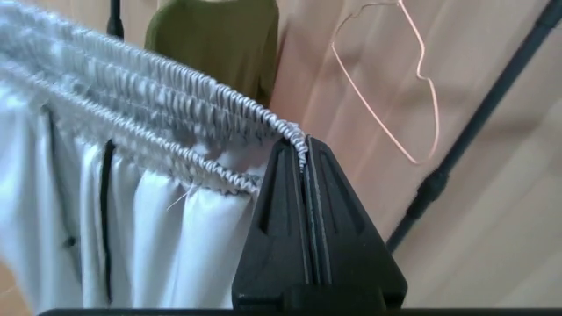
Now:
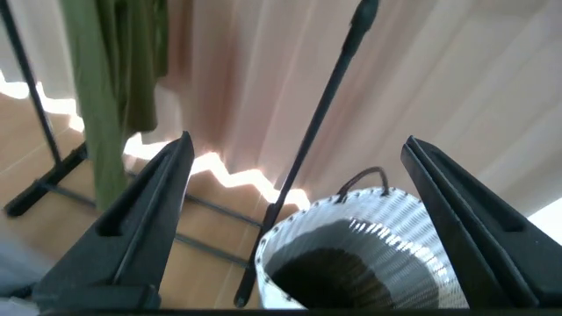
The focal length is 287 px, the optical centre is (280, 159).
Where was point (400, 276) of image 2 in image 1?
out of view
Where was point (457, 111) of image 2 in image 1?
[529, 264]
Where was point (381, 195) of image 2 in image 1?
out of view
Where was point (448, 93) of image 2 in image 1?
[515, 243]
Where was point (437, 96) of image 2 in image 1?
[503, 245]
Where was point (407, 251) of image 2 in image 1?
out of view
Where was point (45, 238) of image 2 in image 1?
out of view
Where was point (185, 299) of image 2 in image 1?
out of view
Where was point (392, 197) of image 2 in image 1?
out of view
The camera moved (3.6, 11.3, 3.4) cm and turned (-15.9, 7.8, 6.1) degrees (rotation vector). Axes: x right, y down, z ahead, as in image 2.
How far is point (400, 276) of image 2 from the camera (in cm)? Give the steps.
Same point in image 1: out of view, so can't triangulate
Estimated depth ≈ 82.9 cm
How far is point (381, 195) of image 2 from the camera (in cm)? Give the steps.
Same point in image 1: out of view, so can't triangulate
Estimated depth ≈ 67.9 cm
